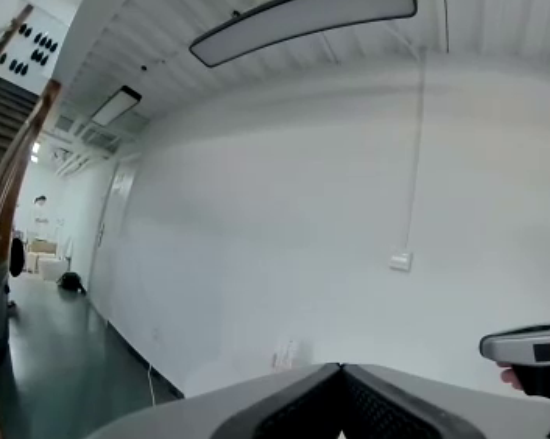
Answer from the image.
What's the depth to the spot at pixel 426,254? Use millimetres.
It's 867 mm away.

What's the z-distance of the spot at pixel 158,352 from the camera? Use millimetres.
1834 mm.

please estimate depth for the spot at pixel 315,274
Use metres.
The spot at pixel 315,274 sits about 1.162 m away.

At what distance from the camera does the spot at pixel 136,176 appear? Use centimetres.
Around 292.8 cm.

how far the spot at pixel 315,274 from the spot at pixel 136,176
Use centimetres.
Around 274.7 cm.

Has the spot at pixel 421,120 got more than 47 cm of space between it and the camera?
Yes.

